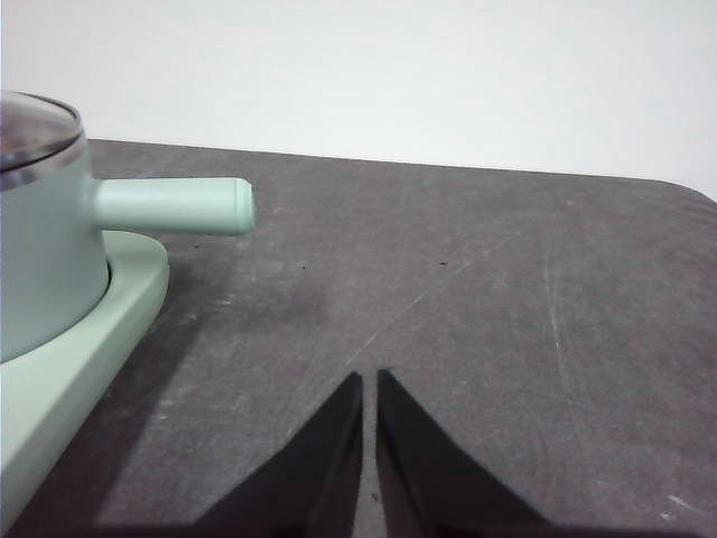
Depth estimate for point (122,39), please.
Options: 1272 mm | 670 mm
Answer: 670 mm
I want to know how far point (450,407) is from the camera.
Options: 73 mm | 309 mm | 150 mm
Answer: 309 mm
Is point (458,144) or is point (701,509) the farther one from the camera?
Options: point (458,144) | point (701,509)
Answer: point (458,144)
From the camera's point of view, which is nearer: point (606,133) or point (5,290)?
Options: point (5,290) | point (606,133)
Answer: point (5,290)
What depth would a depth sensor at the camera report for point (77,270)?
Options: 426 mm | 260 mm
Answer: 260 mm
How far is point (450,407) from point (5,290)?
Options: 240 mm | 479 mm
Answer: 240 mm
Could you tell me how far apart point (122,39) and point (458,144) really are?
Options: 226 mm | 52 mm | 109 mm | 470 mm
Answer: 470 mm
